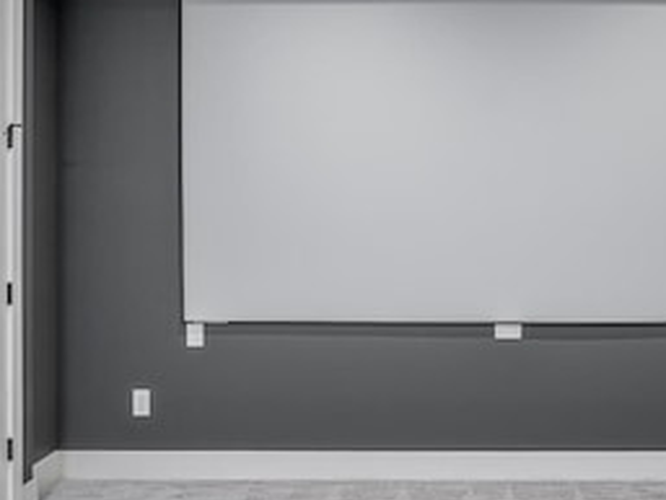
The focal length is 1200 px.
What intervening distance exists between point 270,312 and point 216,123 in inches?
36.3

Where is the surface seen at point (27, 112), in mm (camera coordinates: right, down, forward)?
(-1302, -598, 5357)

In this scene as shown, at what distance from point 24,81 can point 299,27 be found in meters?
1.23

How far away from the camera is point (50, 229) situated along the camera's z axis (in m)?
5.73

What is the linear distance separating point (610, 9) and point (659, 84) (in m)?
0.42

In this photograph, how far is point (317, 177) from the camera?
5.64 meters

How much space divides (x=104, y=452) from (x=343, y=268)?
142 cm

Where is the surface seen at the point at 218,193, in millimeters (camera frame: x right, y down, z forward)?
(-524, -271, 5717)

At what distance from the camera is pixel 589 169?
5477 millimetres

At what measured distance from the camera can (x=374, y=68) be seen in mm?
5570

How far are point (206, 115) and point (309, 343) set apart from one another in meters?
1.17

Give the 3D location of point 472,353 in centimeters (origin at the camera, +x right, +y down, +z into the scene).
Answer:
(66, 49, 565)

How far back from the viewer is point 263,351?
19.0 ft

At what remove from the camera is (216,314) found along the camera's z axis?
5.77m

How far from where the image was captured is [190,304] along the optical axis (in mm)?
5776

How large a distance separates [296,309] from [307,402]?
1.47 feet

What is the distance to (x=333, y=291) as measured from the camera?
568 cm

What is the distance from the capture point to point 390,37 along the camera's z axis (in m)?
5.55
